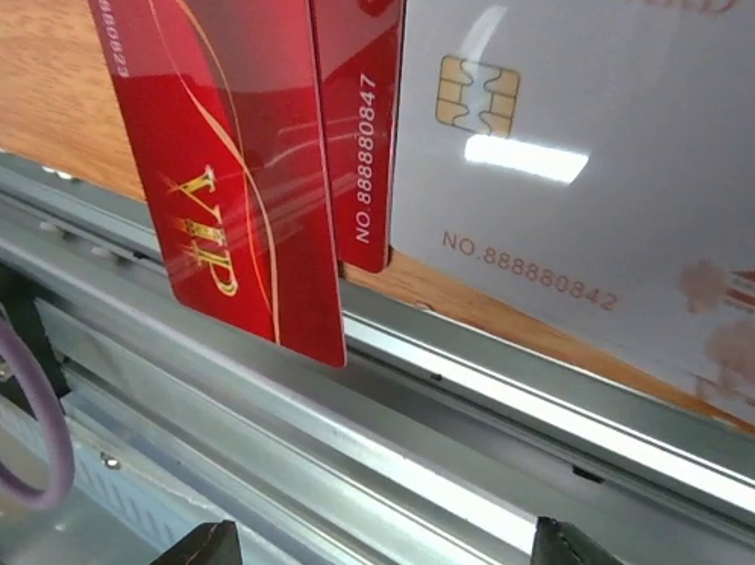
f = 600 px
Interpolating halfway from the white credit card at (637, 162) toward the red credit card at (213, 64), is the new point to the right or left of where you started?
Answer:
left
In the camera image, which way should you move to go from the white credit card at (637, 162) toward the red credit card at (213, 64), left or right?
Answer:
left
